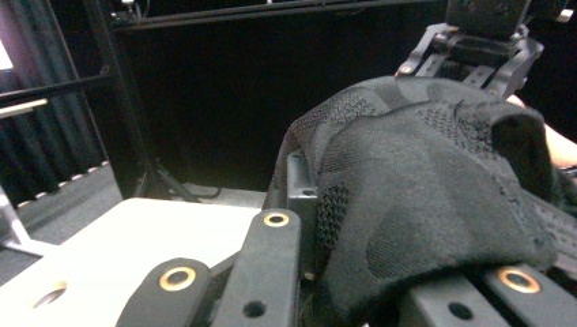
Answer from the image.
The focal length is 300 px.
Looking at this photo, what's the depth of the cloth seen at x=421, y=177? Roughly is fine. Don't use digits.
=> Seven centimetres.
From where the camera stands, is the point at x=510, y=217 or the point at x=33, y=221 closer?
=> The point at x=510, y=217.
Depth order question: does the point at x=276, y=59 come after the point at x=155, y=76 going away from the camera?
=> No.
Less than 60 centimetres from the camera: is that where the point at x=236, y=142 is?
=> No.
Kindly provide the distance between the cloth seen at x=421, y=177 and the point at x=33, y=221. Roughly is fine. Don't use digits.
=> Two hundred twenty-eight centimetres.
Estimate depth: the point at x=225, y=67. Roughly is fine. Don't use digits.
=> One hundred twenty-two centimetres.
